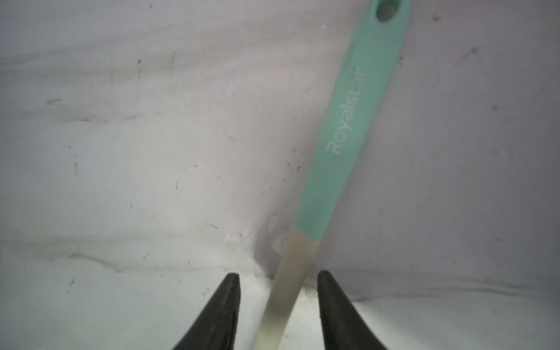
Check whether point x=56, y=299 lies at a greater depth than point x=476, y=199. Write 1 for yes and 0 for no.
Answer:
1
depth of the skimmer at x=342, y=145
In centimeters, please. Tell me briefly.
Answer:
The depth of the skimmer at x=342, y=145 is 8.8 cm.
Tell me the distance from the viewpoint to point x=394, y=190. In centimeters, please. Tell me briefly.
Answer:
The depth at point x=394, y=190 is 9.3 cm.
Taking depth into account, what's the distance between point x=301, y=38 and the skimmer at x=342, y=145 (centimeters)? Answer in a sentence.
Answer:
Measured point to point, point x=301, y=38 and the skimmer at x=342, y=145 are 5.4 cm apart.
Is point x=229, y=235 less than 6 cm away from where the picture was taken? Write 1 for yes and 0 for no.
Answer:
0
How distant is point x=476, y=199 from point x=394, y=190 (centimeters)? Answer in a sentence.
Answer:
Taking depth into account, point x=394, y=190 and point x=476, y=199 are 3.3 cm apart.
